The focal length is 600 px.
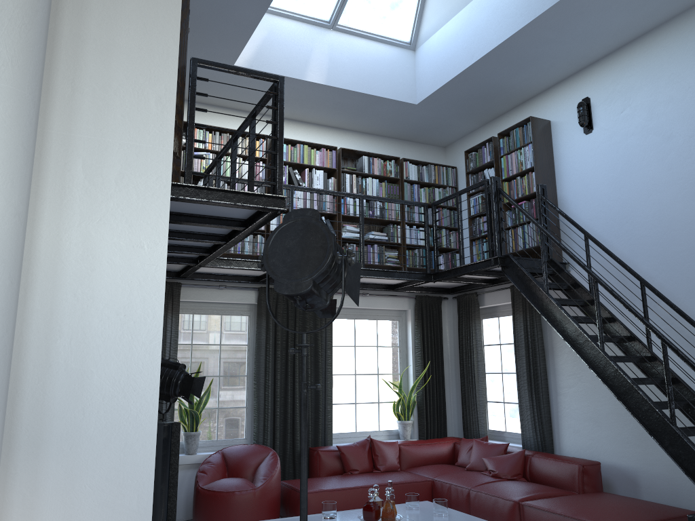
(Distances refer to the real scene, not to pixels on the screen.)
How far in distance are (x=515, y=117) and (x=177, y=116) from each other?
4.75 metres

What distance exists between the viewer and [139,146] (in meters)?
2.02

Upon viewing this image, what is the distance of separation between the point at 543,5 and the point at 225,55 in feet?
9.97

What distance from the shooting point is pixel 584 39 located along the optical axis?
5772 mm

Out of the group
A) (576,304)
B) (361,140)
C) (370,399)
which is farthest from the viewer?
(361,140)

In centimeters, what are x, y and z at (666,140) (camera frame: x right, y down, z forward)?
(286, -86, 539)

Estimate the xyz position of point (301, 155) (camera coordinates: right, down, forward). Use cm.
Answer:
(-56, -97, 721)

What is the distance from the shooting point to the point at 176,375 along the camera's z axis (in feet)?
18.1

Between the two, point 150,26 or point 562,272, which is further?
point 562,272

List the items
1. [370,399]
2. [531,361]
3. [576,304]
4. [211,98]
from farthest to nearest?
[370,399] > [211,98] > [531,361] > [576,304]

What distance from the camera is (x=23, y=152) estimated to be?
5.34ft

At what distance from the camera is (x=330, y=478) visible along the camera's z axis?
20.0 ft

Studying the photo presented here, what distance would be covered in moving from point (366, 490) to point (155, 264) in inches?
183

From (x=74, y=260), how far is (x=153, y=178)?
366 millimetres

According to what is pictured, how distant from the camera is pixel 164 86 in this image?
2105 millimetres

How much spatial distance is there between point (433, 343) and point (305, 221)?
18.2ft

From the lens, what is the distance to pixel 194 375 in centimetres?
609

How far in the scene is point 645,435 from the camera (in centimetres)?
532

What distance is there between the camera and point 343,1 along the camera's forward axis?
6573 millimetres

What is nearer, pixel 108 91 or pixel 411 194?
pixel 108 91

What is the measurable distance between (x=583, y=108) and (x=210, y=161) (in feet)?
13.2

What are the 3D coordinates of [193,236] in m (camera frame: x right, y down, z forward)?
(-1.20, 0.00, 4.69)

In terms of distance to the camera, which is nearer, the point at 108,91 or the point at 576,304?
the point at 108,91
